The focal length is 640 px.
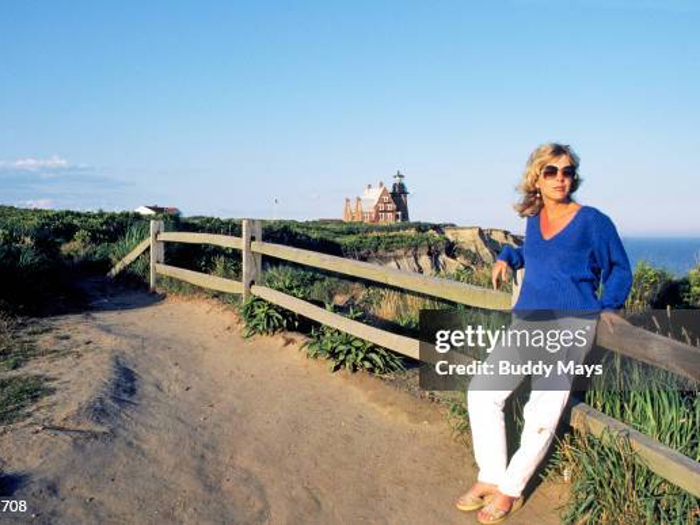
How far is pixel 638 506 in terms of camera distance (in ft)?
10.7

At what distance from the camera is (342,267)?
20.0ft

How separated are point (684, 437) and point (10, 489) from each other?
3760 mm

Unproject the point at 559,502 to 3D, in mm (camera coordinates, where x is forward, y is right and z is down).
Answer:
(3847, 1255, 1439)

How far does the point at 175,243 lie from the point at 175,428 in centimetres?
691

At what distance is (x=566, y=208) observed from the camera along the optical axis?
3.43 meters

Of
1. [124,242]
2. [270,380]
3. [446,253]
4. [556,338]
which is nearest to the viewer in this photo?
[556,338]

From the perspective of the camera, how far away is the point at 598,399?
406 cm

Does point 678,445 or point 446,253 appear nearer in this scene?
point 678,445

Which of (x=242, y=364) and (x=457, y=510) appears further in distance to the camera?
(x=242, y=364)

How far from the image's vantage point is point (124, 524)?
348cm

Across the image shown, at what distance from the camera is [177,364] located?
634 centimetres

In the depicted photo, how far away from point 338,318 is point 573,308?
2.94 meters

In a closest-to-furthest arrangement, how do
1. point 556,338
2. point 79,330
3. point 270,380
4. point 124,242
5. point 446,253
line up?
point 556,338 → point 270,380 → point 79,330 → point 124,242 → point 446,253

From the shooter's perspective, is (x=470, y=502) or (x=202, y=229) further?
(x=202, y=229)

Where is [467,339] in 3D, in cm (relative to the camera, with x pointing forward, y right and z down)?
(561, 103, 68)

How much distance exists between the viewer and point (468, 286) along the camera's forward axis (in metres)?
4.82

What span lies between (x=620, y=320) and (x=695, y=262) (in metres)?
5.22

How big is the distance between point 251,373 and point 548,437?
337 cm

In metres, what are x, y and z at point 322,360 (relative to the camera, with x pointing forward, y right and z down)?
(6.33, -0.28, 0.97)

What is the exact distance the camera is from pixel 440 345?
525 cm

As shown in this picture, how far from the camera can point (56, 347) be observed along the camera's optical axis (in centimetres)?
649

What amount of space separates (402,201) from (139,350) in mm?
49015
